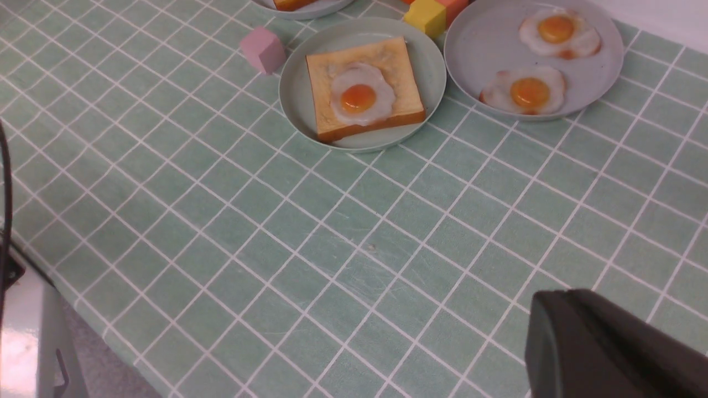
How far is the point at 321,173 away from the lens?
1.751ft

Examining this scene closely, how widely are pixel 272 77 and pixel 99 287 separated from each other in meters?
0.30

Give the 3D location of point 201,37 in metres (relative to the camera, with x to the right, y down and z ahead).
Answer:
(-0.214, -0.224, 0.662)

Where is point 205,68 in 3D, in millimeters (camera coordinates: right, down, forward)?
(-200, -175, 632)

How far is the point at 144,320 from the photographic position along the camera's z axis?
0.48 m

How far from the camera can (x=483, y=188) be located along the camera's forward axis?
499 mm

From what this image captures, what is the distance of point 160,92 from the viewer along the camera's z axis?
2.051ft

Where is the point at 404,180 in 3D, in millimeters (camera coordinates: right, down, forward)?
(41, -28, 516)

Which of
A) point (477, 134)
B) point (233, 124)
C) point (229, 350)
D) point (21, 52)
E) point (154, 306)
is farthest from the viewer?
point (21, 52)

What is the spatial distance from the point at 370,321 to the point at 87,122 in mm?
435

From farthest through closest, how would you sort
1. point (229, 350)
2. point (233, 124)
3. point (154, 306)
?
point (233, 124), point (154, 306), point (229, 350)

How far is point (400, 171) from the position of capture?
0.52m

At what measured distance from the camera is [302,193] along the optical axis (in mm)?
526

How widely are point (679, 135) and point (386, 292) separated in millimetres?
327

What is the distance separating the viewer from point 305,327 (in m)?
0.46

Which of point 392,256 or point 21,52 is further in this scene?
point 21,52

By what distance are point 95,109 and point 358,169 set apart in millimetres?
351

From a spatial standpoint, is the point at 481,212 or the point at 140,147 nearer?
the point at 481,212

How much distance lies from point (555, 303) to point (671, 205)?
1.434ft

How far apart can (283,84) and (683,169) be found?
421mm

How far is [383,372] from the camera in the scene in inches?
16.95

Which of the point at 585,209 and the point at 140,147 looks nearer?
the point at 585,209

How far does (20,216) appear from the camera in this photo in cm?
56.4
